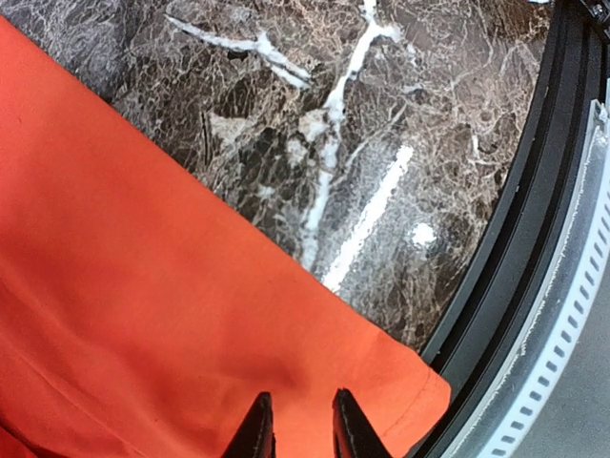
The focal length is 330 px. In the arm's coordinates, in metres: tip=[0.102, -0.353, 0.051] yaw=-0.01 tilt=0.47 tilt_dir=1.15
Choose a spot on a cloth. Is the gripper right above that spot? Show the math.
Cloth: pixel (153, 312)
Going straight down, the gripper lands at: (290, 371)
Error right in the image ≈ -0.050 m
Error up in the image ≈ 0.024 m
Image right, in the arm's axes = (cos(yaw), sin(yaw)) = (cos(-0.01), sin(-0.01)) = (1.000, -0.010)
Image up, in the arm's axes = (-sin(yaw), cos(yaw)) = (0.010, 1.000)
Move = error right × image right + error up × image up = -0.050 × (1.000, -0.010) + 0.024 × (0.010, 1.000) = (-0.050, 0.025) m
Goal = tip + move = (0.102, -0.353) + (-0.050, 0.025) = (0.052, -0.328) m
Distance to move = √((-0.050)² + 0.025²) = 0.056 m
Lined up (within 0.02 m)? 0.056 ≥ 0.02, so no
